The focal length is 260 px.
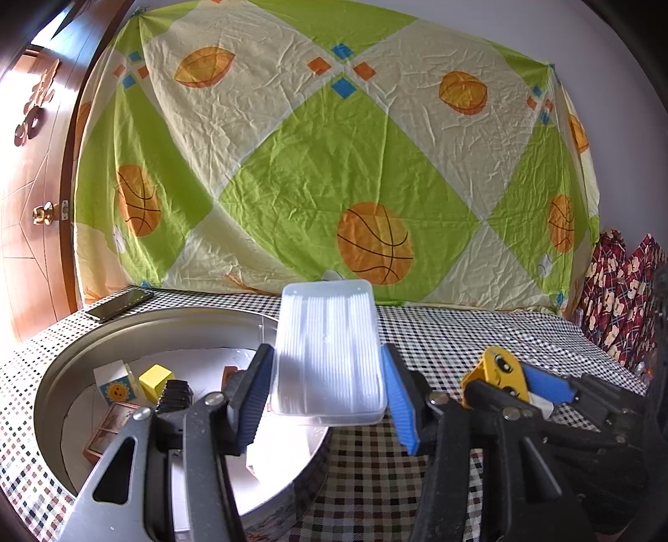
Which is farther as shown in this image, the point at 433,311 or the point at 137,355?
the point at 433,311

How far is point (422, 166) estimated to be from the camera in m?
0.430

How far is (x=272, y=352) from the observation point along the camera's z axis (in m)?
0.115

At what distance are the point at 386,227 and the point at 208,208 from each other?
0.351m

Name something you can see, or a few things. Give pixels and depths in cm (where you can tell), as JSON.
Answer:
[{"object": "round metal tin", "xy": [166, 329], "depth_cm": 27.2}, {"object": "yellow cube", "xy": [155, 380], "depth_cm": 18.6}, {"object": "phone", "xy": [121, 304], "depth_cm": 38.2}, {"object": "brown tile", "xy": [112, 429]}, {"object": "wooden door", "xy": [29, 187]}, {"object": "clear ribbed plastic lid", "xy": [328, 350]}]

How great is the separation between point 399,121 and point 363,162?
117 millimetres

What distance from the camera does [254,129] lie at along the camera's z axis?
397mm

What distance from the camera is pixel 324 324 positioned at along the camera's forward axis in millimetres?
128

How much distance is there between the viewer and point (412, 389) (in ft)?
0.270

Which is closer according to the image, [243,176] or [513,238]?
[243,176]

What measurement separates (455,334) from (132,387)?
48.3 cm

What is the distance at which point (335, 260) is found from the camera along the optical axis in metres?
0.486

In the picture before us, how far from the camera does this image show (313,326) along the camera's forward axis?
0.128 meters

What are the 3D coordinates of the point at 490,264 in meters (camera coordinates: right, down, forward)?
(0.371, -0.048, 0.492)

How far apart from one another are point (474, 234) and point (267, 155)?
1.468 feet

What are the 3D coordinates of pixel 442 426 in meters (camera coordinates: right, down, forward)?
(0.034, 0.042, 0.061)

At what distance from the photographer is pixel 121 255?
0.457m

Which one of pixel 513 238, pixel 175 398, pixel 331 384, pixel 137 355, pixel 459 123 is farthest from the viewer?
pixel 513 238
